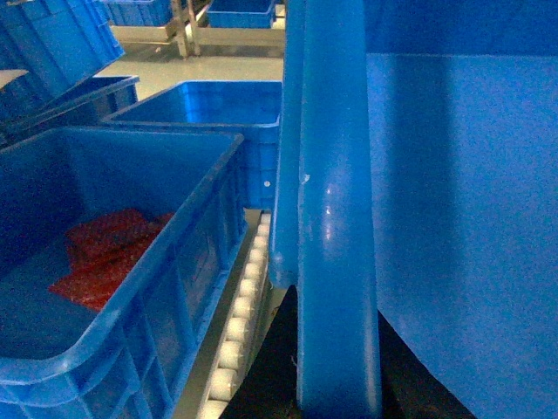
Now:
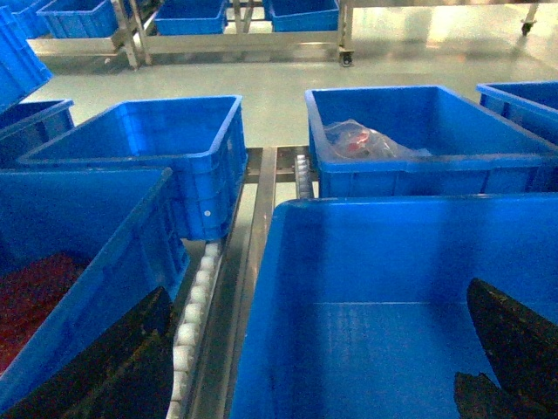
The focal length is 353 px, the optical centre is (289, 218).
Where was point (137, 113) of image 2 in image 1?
[197, 93]
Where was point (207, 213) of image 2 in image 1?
[267, 183]
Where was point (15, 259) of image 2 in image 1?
[89, 212]
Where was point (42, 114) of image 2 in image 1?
[114, 86]
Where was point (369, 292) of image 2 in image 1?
hidden
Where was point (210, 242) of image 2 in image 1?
[265, 212]
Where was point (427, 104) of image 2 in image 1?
hidden
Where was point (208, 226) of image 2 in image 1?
[266, 196]
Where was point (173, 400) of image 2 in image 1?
[240, 339]
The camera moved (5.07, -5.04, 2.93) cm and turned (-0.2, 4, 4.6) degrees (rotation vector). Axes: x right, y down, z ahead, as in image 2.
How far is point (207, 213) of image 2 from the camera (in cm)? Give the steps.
Same point in image 1: (267, 183)
Lens distortion: small
Without the rotation = (267, 183) rotated by (0.2, -4, -4.6) degrees = (239, 184)
Disparity in x = 239 − 207 = 32 px
Pixels from centre = 239 − 289 = -50 px
Depth = (focal length × move right − pixels from centre × move ahead) / disparity = (353 × 5.07 − (-50) × 2.93) / 32 = (1789.71 − (-146.5)) / 32 = 1936.21 / 32 = 60.5 cm
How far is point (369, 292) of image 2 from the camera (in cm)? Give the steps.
Same point in image 1: hidden, so can't triangulate
Estimated depth ≈ 47.4 cm
